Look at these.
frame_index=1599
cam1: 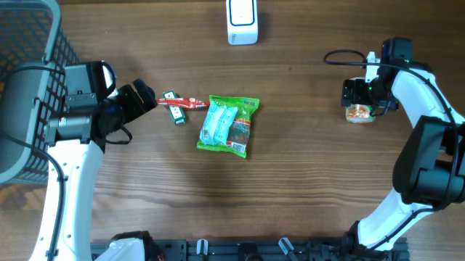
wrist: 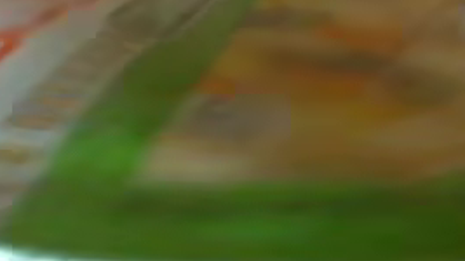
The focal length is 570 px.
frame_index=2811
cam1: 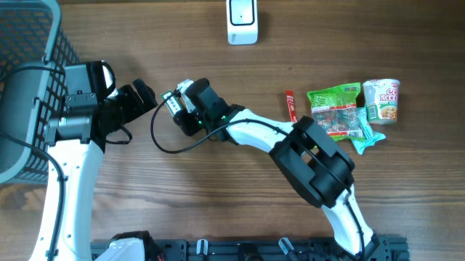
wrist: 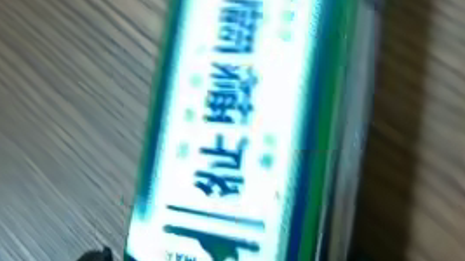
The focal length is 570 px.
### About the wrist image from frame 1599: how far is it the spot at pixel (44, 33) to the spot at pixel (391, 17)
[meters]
0.07 m

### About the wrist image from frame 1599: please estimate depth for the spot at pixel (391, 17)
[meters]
0.11 m

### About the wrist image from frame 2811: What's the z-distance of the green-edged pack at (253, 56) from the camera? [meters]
0.08 m

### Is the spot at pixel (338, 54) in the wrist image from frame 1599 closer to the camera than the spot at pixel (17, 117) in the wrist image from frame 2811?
Yes

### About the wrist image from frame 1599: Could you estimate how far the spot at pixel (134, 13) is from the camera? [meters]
0.11 m

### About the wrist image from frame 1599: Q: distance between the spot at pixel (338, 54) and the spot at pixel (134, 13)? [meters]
0.04 m

